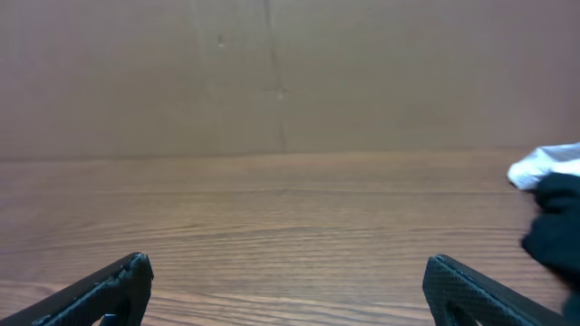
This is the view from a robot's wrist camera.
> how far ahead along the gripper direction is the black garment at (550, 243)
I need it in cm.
17.5
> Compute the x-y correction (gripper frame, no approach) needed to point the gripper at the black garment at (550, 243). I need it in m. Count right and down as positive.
[+0.277, +0.135]
